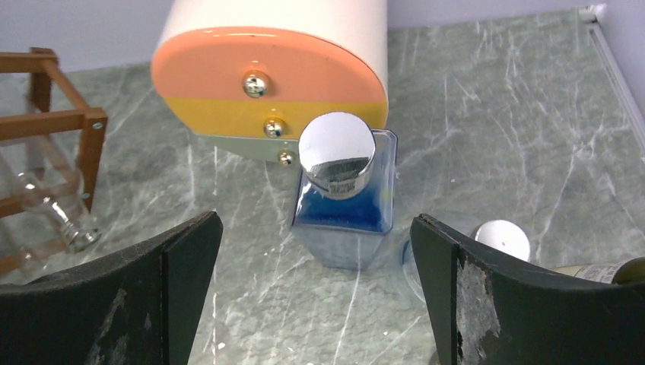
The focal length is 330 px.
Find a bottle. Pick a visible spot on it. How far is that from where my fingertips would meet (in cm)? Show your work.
Where the fingertips would meet: at (315, 222), depth ≈ 14.9 cm
Bottle: at (343, 214), depth ≈ 17.0 cm
Forward = object depth - fingertip depth = 17.0 - 14.9 = 2.1 cm
Right of the fingertips ≈ 1.3 cm
Down from the fingertips ≈ -0.1 cm
Total distance = √(forward² + right² + down²) = √(2.1² + 1.3² + (-0.1)²) = 2.5 cm
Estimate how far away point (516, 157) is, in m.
0.460
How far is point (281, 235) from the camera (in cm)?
44.5
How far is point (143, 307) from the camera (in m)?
0.089
